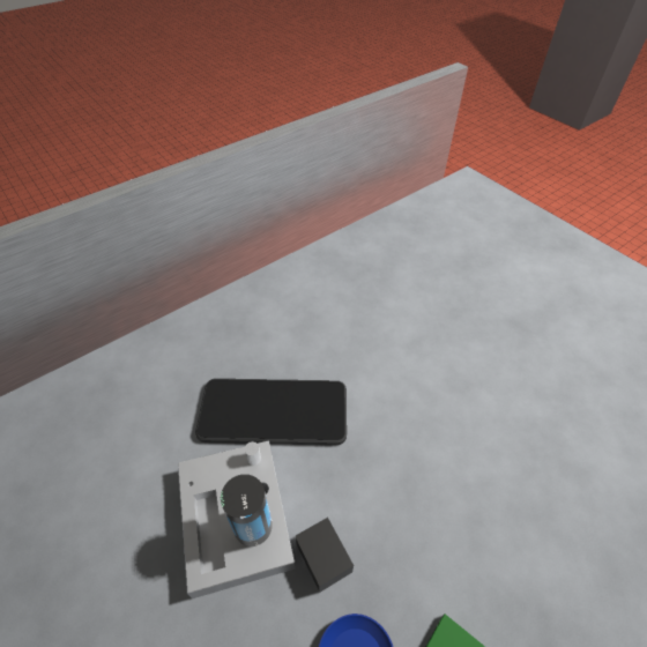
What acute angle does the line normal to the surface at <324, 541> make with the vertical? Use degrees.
0
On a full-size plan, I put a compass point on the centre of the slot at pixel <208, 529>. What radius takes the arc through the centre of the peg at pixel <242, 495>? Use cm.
4
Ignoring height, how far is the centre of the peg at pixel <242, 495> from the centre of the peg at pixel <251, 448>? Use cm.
6
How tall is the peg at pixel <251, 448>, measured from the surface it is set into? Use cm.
2
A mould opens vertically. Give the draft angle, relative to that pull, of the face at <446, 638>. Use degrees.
90
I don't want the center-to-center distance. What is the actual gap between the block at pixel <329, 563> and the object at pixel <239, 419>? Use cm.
7
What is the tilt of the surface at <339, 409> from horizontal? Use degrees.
2
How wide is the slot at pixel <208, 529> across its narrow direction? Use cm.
2
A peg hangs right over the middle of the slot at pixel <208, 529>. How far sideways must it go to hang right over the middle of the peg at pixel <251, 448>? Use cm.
7
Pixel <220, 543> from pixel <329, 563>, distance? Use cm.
9
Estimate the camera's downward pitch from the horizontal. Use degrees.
50
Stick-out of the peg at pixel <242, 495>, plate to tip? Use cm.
7
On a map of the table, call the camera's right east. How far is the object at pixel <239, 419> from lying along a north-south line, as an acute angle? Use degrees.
89
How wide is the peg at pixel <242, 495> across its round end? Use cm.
3
